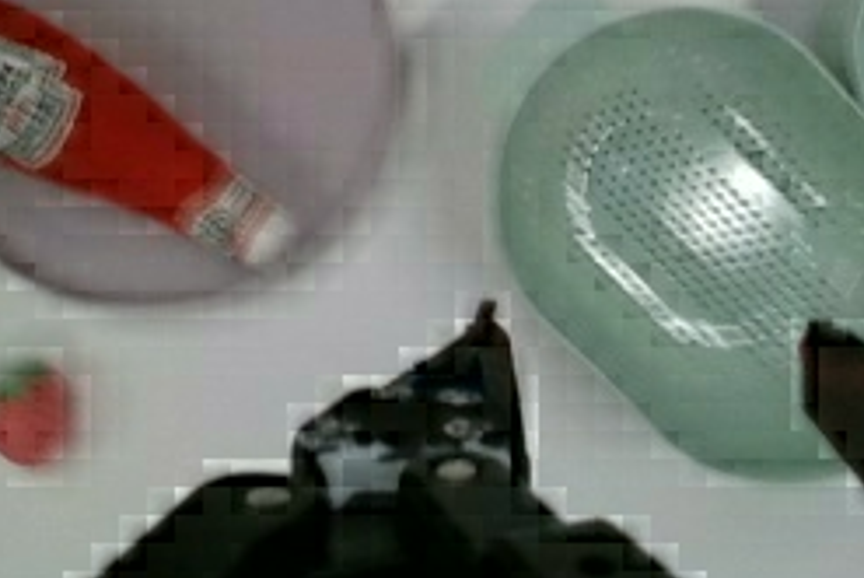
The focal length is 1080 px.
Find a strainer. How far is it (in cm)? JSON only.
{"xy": [732, 222], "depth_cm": 55.5}
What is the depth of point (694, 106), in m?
0.546
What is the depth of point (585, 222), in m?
0.554
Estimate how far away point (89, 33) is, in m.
0.561
